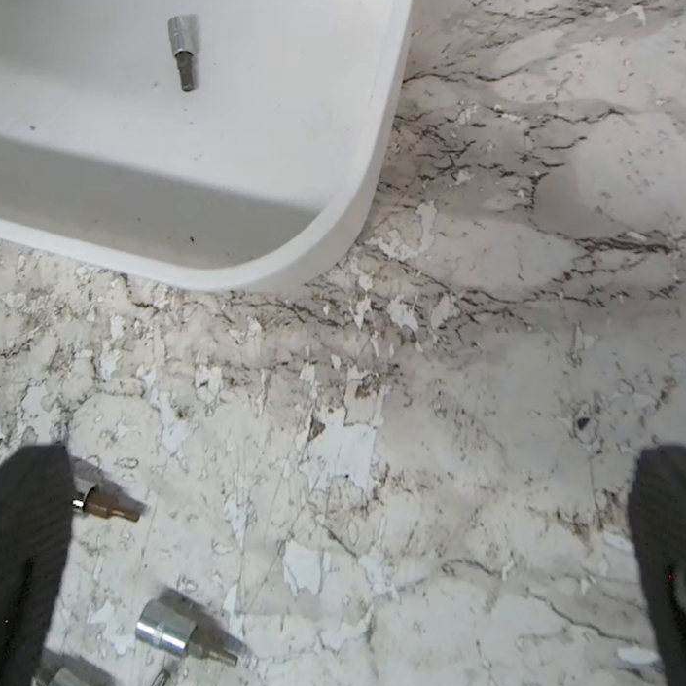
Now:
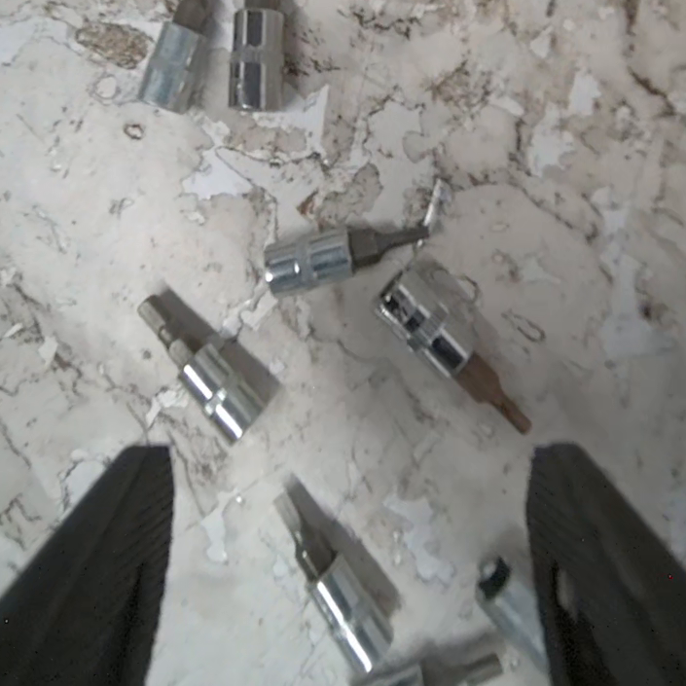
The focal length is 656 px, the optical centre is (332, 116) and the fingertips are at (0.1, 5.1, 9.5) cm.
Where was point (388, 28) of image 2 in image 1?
[19, 352]
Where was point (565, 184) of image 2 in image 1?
[122, 375]
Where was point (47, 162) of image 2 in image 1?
out of view
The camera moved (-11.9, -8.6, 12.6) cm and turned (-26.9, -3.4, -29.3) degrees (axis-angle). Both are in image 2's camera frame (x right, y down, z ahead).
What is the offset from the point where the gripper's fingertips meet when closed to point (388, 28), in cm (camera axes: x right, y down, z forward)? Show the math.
In image 1: (19, 352)
Lens distortion: small
Corrected for the turn = (19, 352) rotated by (26.9, 3.4, 29.3) degrees = (69, -123)
Shift in x = 69 - 388 = -319 px
Pixels from centre = 69 - 332 = -263 px
Depth = (focal length * move right - pixels from centre * move ahead) / shift = (656 * (-11.9) - (-263) * 12.6) / (-319) = (-7806.4 - (-3313.8)) / (-319) = -4492.6 / (-319) = 14.1 cm
Right of the camera = (x - centre x) * depth / focal length = (388 - 332) * 14.1 / 656 = 1.2 cm
Down from the camera = (y - centre y) * depth / focal length = (28 - 116) * 14.1 / 656 = -1.9 cm
Offset = (right, down, depth) - fingertips = (1.2, -1.9, 14.1) - (0.1, 5.1, 9.5) = (1.1, -7.0, 4.6) cm
Would closing now pinch that exact spot? no
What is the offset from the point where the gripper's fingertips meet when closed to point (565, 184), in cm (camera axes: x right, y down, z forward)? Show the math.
In image 1: (122, 375)
Lens distortion: small
Corrected for the turn = (122, 375) rotated by (26.9, 3.4, 29.3) degrees = (151, -52)
Shift in x = 151 - 565 = -414 px
Pixels from centre = 151 - 332 = -181 px
Depth = (focal length * move right - pixels from centre * move ahead) / shift = (656 * (-11.9) - (-181) * 12.6) / (-414) = (-7806.4 - (-2280.6)) / (-414) = -5525.8 / (-414) = 13.3 cm
Right of the camera = (x - centre x) * depth / focal length = (565 - 332) * 13.3 / 656 = 4.7 cm
Down from the camera = (y - centre y) * depth / focal length = (184 - 116) * 13.3 / 656 = 1.4 cm
Offset = (right, down, depth) - fingertips = (4.7, 1.4, 13.3) - (0.1, 5.1, 9.5) = (4.6, -3.7, 3.8) cm
Would closing now pinch that exact spot? no
